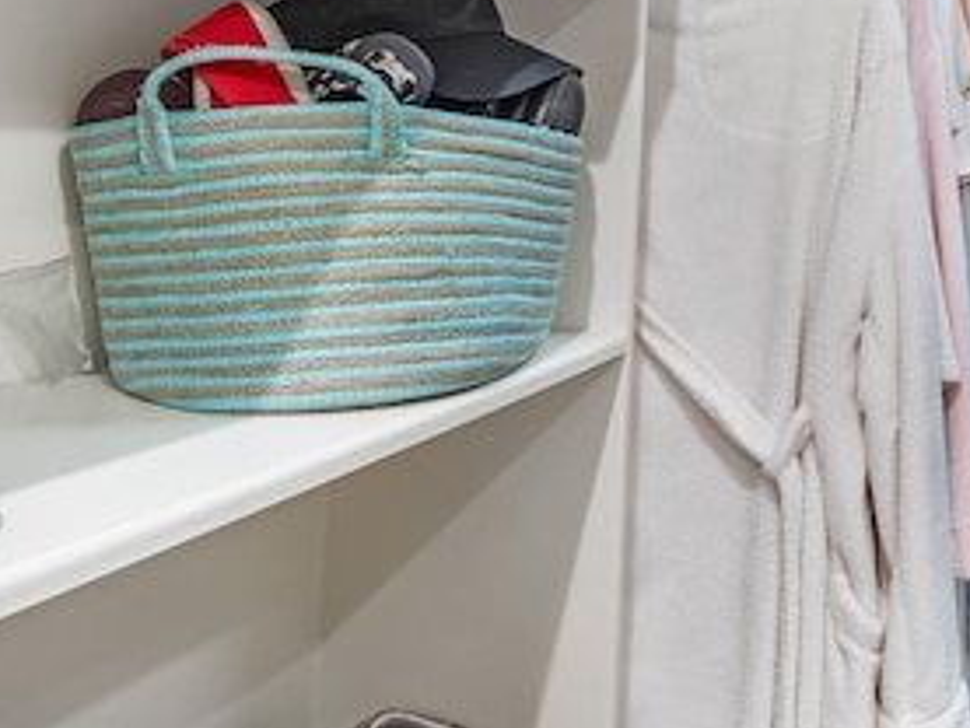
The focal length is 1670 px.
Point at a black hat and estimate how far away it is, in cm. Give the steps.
Position in the image: (432, 29)
Edges: (278, 1), (576, 71)
Size in the image = √((576 − 278)² + (71 − 1)²) = 306 px
Real size ≈ 25.0 cm
Depth = focal length × real size ÷ size in the image = 1670 × 25.0 ÷ 306 = 136.4 cm
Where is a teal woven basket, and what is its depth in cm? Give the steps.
Position in the image: (320, 246)
Edges: (89, 246), (569, 246)
Size in the image = 569 − 89 = 480 px
Real size ≈ 34.6 cm
Depth = focal length × real size ÷ size in the image = 1670 × 34.6 ÷ 480 = 120.4 cm
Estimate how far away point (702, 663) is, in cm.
163.1
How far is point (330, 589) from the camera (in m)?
1.642
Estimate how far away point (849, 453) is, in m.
1.603
